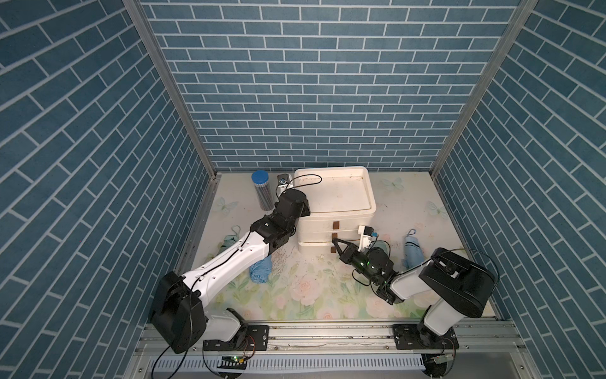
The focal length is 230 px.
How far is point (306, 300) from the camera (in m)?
0.830
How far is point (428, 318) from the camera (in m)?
0.634
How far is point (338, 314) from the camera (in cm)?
80.4
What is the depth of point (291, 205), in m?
0.579
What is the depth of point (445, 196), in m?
1.197
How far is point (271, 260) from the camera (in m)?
0.922
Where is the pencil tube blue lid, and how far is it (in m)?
(260, 178), 0.933 m
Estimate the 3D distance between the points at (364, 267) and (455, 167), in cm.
71.6
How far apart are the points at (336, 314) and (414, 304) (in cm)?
28.3
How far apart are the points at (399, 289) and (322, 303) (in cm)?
30.4
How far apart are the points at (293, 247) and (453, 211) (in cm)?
78.9
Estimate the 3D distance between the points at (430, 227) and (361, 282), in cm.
46.3
